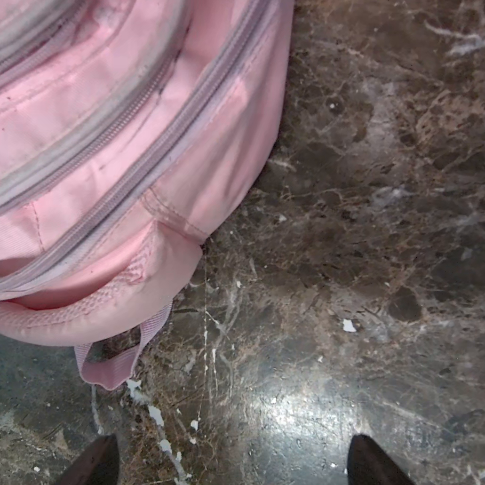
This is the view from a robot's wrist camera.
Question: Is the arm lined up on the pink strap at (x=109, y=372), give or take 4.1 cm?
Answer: no

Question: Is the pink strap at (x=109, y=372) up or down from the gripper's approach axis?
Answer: down

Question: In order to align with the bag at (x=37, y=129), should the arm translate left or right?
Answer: left

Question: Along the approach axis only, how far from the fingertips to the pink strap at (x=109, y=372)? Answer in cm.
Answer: 10.0 cm

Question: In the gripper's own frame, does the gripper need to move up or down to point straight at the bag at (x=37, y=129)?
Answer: up

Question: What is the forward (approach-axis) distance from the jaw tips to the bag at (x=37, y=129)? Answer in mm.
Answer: 90 mm

